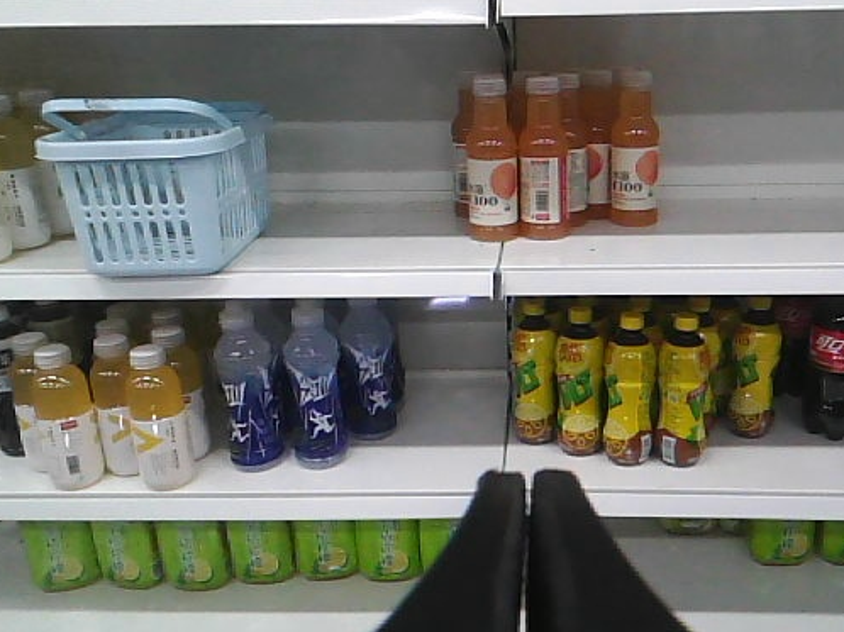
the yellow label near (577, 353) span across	2.2in
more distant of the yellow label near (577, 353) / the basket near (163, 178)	the yellow label
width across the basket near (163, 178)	9.7in
